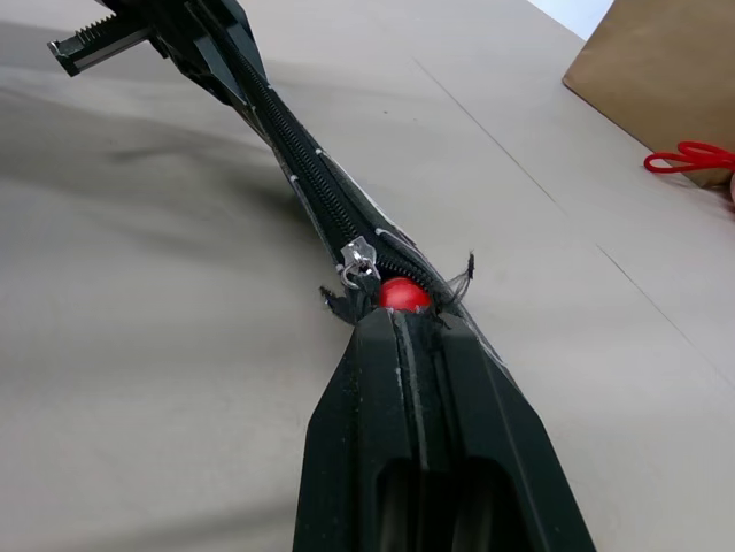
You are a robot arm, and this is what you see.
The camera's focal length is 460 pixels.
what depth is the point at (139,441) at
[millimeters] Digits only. 161
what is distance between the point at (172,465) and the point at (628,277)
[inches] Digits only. 12.0
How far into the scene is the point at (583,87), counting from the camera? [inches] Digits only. 20.3
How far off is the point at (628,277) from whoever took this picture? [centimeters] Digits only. 31.3
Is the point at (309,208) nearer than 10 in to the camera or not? Yep
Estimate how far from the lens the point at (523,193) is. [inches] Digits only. 13.8
